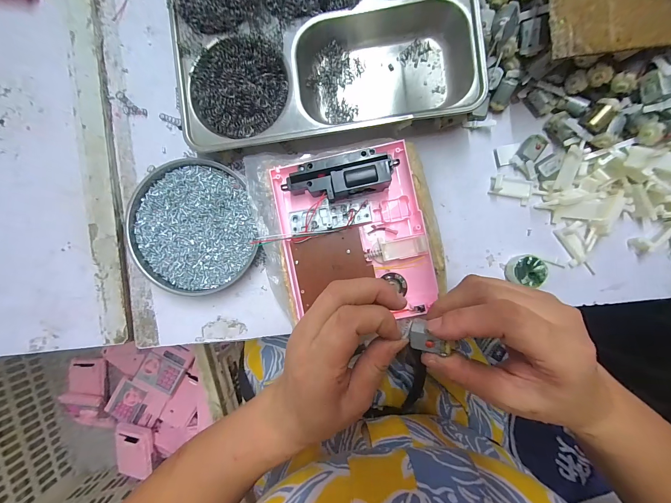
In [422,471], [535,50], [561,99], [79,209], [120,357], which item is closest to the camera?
[422,471]

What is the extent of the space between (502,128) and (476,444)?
328 mm

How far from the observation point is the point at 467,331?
0.519ft

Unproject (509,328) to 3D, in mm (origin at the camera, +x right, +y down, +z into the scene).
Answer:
(90, 40, 147)

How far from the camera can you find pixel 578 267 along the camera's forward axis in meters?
0.30

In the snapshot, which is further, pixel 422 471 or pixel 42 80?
pixel 42 80

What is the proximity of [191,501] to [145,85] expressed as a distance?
1.325ft

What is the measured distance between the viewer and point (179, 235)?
30.0cm

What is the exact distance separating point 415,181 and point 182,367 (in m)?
0.90

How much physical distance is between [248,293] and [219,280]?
3.3 centimetres

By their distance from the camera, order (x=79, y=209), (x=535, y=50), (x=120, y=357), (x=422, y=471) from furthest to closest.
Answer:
(x=120, y=357) > (x=79, y=209) > (x=535, y=50) > (x=422, y=471)

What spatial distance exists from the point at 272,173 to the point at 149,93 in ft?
0.58

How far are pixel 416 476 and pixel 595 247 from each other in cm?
28.4

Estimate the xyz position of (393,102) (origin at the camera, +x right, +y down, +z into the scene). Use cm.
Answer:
(5.9, -15.4, 29.4)

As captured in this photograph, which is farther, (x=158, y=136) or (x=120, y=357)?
(x=120, y=357)

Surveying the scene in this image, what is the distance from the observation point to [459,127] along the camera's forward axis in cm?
30.1

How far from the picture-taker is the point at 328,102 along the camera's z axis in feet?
0.96

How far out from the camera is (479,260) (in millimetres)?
303

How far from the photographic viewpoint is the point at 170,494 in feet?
0.78

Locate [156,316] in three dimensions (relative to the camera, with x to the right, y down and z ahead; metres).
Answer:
(-0.198, 0.072, 0.315)

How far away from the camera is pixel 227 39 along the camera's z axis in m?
0.27

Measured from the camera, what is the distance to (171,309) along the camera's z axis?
314mm
